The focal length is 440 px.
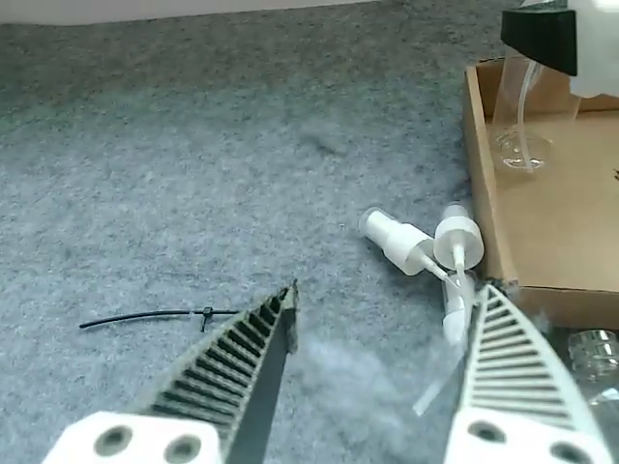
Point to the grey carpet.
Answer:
(194, 145)

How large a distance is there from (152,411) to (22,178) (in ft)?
1.072

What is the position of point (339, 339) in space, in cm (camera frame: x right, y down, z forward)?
(1.6, 5.5, 22.3)

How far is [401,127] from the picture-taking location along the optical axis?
0.303m

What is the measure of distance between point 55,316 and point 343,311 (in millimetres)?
171

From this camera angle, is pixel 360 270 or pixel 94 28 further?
pixel 94 28

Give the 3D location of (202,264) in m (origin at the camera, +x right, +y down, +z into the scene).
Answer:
(-0.064, 0.020, 0.264)

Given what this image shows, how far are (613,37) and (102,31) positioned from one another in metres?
0.459

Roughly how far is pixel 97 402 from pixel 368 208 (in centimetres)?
18.3

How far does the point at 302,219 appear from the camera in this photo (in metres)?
0.271

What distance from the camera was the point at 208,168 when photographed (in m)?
0.311

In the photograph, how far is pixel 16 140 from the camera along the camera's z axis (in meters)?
0.367

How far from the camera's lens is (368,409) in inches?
7.92

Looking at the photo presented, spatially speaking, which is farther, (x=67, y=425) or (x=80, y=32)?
(x=80, y=32)

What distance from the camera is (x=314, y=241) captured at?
260 millimetres

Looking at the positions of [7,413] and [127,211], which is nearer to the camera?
[7,413]

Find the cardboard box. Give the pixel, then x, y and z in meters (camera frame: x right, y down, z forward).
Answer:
[483,193], at (0.088, -0.019, 0.222)

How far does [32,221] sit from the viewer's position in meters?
0.309

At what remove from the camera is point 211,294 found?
9.89 inches
